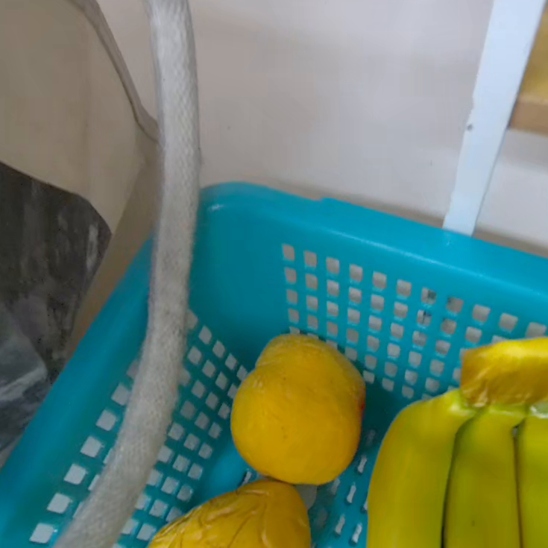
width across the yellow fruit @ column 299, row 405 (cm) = 6
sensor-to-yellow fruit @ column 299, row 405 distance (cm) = 22
